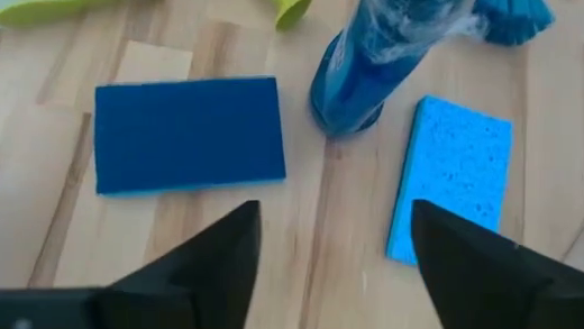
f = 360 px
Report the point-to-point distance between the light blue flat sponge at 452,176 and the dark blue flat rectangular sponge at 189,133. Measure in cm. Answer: 15.9
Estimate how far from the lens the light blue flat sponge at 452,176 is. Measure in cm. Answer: 21.7
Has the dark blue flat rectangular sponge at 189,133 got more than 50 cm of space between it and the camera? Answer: Nope
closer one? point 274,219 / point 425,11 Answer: point 425,11
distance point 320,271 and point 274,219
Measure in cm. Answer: 4.1
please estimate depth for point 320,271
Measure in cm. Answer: 21.4
